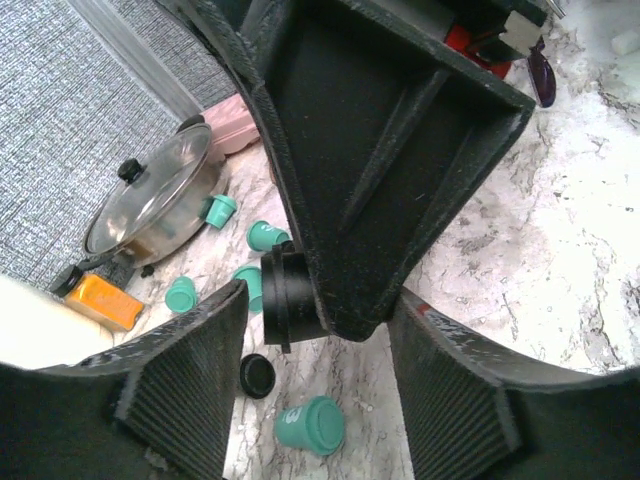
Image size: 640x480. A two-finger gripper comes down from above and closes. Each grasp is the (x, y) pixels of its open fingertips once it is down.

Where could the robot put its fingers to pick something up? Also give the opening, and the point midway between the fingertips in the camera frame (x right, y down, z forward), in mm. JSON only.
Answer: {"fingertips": [[306, 473], [319, 393]], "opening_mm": 53, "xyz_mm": [-5, 133, 274]}

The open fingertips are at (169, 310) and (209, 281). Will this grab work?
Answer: Yes

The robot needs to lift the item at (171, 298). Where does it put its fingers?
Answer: [[164, 322], [211, 286]]

